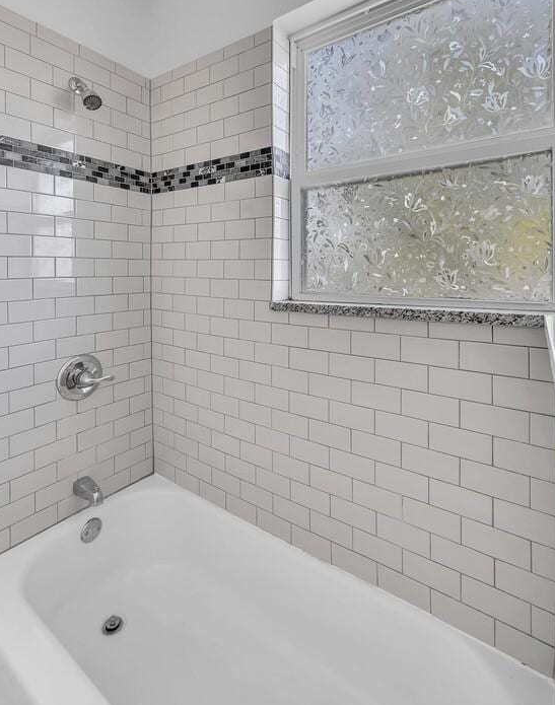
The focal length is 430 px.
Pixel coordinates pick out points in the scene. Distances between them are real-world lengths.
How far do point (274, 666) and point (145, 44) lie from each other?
277 cm

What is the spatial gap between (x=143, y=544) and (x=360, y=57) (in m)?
2.27

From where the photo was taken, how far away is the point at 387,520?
1.49 m

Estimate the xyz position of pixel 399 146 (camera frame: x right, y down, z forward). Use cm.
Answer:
(43, -72, 149)

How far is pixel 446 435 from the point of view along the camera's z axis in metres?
1.34

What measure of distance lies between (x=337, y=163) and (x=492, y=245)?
67cm

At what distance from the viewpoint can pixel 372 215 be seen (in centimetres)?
157

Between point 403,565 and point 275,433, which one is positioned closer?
point 403,565

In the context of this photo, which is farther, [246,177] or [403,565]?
[246,177]

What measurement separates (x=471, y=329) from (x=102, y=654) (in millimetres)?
1764

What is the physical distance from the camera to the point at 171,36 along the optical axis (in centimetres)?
198

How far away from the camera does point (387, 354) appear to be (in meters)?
1.44

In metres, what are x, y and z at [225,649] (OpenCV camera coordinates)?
(-0.20, 1.13, 1.64)

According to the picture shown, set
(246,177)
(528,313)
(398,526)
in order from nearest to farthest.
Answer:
(528,313) → (398,526) → (246,177)

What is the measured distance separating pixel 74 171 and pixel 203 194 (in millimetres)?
544

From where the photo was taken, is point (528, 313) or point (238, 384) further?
point (238, 384)

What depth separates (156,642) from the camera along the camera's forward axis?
5.53ft

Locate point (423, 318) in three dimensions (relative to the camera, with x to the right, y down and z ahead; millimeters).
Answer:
(446, -106, 1312)

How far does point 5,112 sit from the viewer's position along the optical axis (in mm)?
1555

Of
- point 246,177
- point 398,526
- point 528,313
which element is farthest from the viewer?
point 246,177

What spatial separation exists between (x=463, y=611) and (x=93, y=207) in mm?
2083

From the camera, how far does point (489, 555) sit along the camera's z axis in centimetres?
130

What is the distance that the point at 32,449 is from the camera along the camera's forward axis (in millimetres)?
1743
